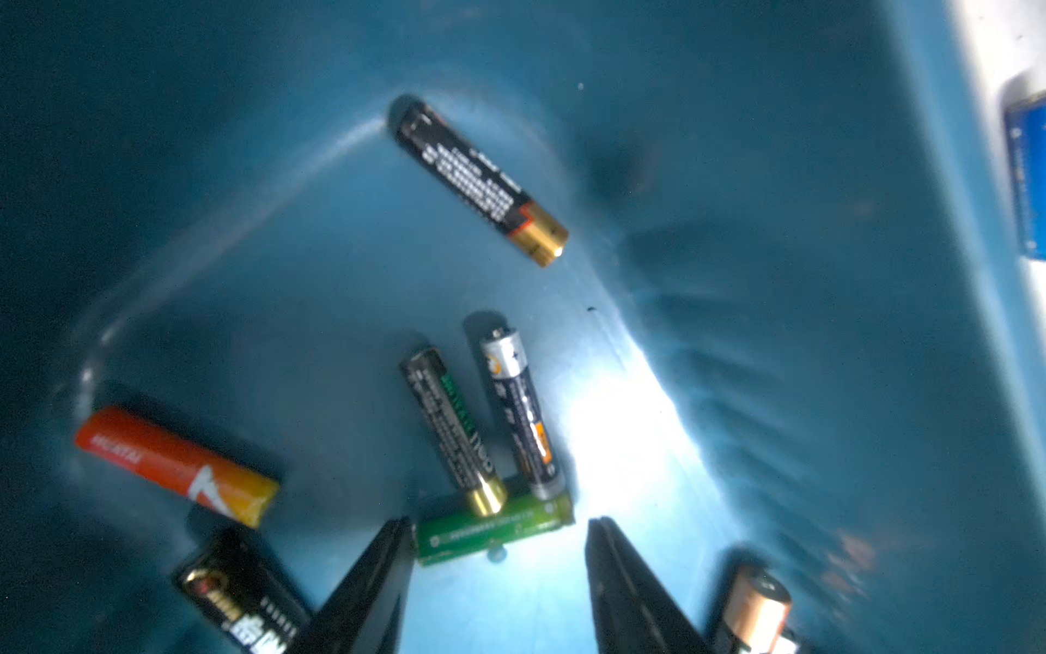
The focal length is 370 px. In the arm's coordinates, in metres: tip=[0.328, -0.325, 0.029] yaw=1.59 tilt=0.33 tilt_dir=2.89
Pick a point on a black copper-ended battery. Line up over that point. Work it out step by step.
Black copper-ended battery: pixel (444, 153)
Where the gripper would land: (510, 532)
Gap right in the picture ≈ -0.014 m
Gap up in the picture ≈ 0.088 m
Picture right, in the arm's axes = (cos(yaw), sin(yaw)) = (cos(1.59), sin(1.59)) = (-0.019, 1.000)
Picture up, in the arm's axes = (-sin(yaw), cos(yaw)) = (-1.000, -0.019)
Move = gap right * picture right + gap up * picture up = -0.014 * (-0.019, 1.000) + 0.088 * (-1.000, -0.019) = (-0.088, -0.016) m
New position = tip + move = (0.328, -0.325) + (-0.088, -0.016) = (0.240, -0.341) m
Distance to move = sqrt((-0.088)^2 + (-0.016)^2) = 0.089 m
Lined up before the move (within 0.02 m)? 0.089 >= 0.02, so no
